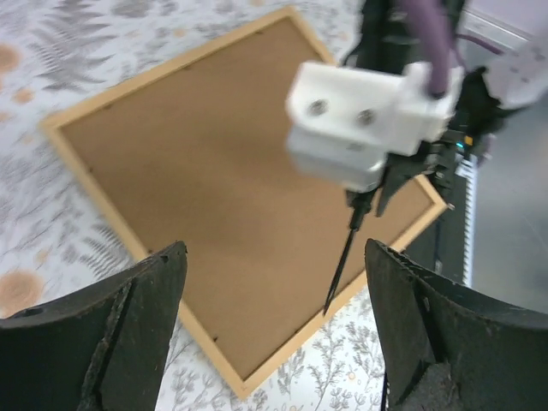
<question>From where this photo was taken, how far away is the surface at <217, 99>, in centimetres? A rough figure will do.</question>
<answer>about 48 centimetres</answer>
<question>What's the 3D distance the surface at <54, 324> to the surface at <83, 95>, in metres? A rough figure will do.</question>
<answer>about 0.46 metres</answer>
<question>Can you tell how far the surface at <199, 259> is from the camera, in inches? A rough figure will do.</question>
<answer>about 17 inches</answer>
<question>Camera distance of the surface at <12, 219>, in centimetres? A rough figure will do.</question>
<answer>about 38 centimetres</answer>
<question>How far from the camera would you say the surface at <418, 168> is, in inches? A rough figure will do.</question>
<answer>about 8 inches</answer>
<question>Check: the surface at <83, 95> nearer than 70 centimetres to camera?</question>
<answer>yes</answer>
